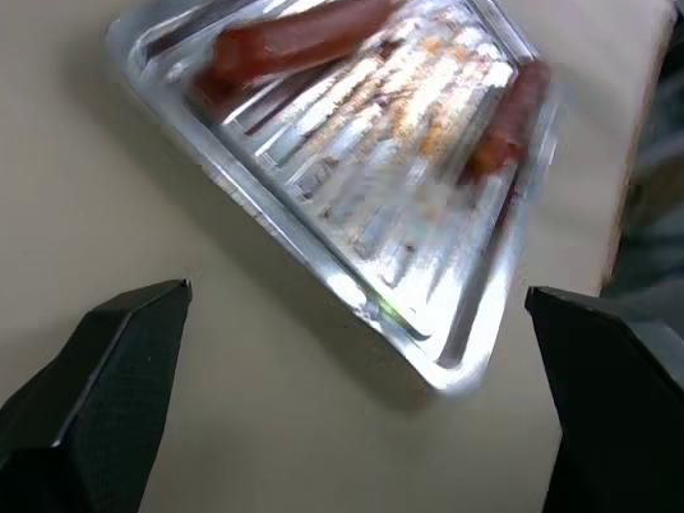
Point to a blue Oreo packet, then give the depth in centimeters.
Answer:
I can't see the blue Oreo packet here.
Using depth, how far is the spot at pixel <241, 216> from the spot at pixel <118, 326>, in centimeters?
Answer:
8 centimetres
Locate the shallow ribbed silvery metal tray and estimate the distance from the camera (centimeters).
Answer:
<350, 151>, 18 centimetres
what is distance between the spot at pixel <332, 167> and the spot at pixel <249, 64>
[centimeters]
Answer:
4 centimetres
